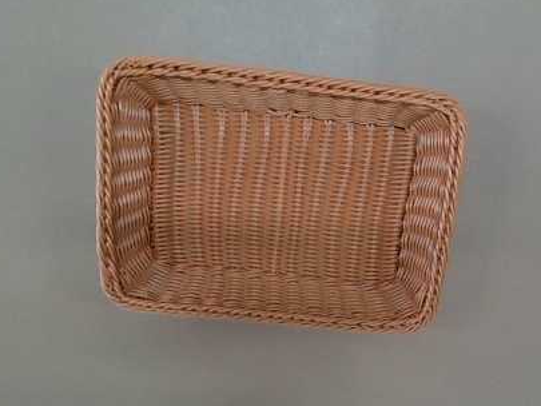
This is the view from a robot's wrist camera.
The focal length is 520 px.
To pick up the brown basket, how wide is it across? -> 24 cm.
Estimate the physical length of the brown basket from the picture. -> 34 cm.
